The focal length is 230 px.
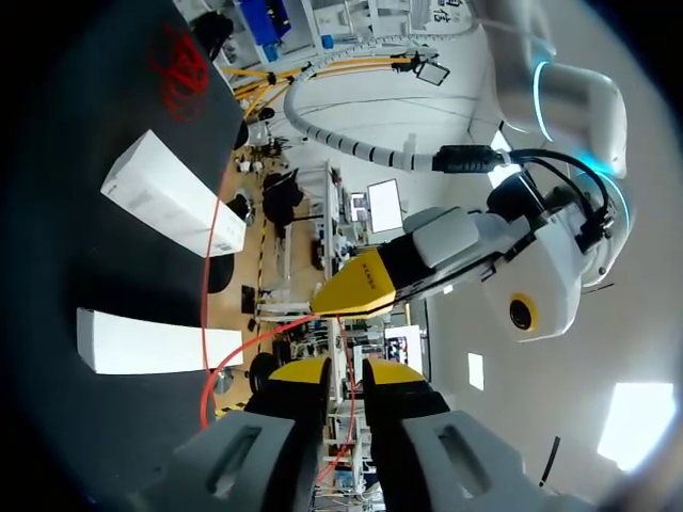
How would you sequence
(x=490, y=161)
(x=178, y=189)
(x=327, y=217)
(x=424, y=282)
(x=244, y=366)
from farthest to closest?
(x=327, y=217) > (x=244, y=366) > (x=178, y=189) > (x=424, y=282) > (x=490, y=161)

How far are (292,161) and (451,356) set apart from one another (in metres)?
4.69

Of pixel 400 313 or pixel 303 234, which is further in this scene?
pixel 400 313

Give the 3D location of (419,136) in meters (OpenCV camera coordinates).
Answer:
(0.996, -1.719, 2.630)

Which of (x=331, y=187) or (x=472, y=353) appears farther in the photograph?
(x=472, y=353)

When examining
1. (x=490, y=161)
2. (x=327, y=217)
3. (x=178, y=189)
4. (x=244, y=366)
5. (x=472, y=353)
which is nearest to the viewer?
(x=490, y=161)

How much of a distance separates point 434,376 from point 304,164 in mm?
5600

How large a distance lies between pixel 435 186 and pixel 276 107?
304.1 cm

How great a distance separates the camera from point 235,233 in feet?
1.24

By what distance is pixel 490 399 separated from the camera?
227.5 centimetres

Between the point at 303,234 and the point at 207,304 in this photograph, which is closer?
the point at 207,304

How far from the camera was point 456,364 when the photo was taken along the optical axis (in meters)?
3.79

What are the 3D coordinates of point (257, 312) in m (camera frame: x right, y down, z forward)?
(-0.833, 0.472, 1.944)

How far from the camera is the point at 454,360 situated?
3921 mm

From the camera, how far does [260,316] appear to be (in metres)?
1.96

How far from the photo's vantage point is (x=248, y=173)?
1940mm

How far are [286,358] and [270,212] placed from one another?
1.55 metres

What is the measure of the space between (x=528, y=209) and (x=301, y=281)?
3.30 metres

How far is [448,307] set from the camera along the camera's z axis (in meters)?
4.40

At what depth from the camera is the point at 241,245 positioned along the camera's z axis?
1.299 feet

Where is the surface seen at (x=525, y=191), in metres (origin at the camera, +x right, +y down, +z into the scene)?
(0.130, -0.051, 0.120)

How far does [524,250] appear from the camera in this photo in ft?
0.33

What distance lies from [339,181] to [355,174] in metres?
1.19
